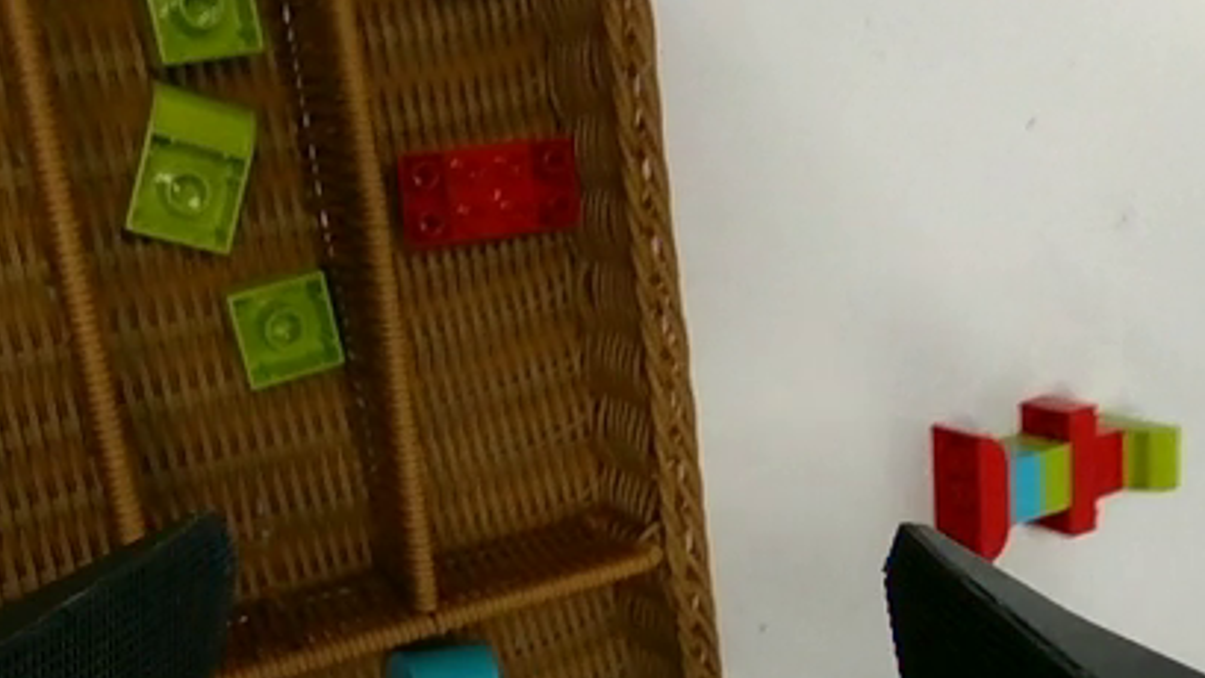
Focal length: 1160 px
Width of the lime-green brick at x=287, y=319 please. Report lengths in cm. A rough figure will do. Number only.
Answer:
3
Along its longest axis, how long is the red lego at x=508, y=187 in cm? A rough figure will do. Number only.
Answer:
6
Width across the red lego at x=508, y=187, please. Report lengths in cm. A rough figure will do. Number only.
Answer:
3
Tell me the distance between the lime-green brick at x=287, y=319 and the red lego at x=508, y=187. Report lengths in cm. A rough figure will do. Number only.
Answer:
9
